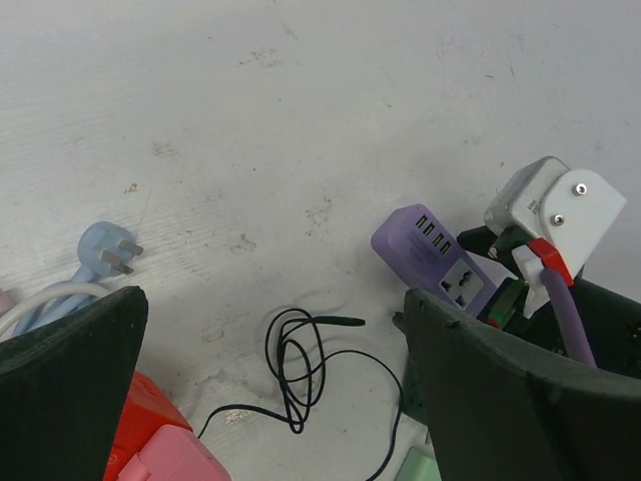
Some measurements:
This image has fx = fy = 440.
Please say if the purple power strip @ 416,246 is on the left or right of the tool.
With the gripper as reference, the purple power strip @ 416,246 sits to the right.
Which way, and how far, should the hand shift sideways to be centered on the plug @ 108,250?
The TCP must translate sideways to align with the plug @ 108,250, by 121 millimetres left.
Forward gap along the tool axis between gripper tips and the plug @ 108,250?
To be level with the plug @ 108,250, the gripper must still advance 105 millimetres.
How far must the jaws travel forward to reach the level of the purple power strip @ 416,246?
Measured along the approach axis, the fingertips are short of the purple power strip @ 416,246 by 148 millimetres.
